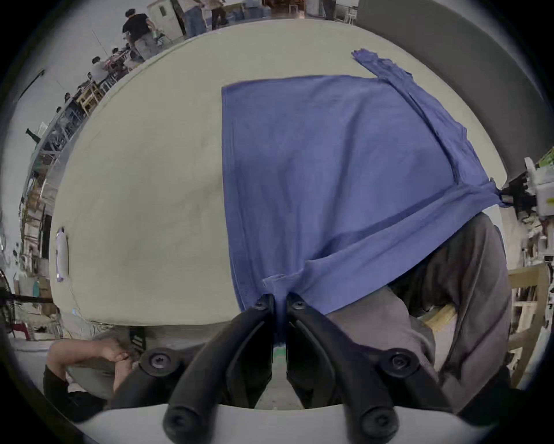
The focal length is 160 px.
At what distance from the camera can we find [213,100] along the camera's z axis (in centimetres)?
25.6
